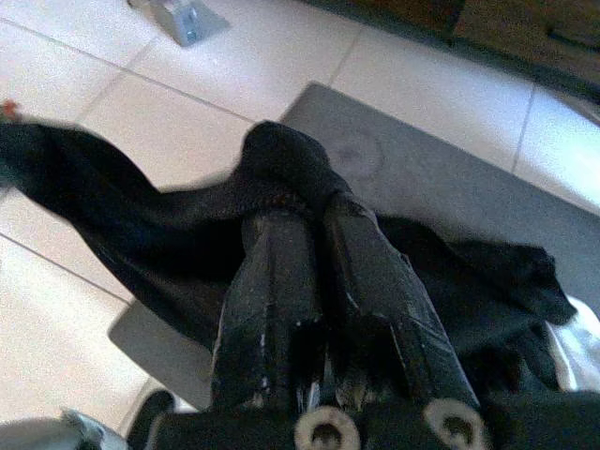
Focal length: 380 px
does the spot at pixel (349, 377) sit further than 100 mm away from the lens no
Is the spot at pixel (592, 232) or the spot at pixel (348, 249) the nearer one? the spot at pixel (348, 249)
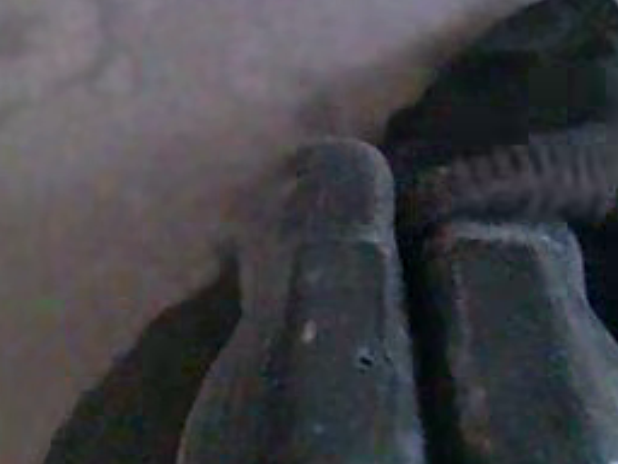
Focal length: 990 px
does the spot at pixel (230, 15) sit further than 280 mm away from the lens yes
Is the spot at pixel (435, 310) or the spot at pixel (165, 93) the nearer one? the spot at pixel (435, 310)
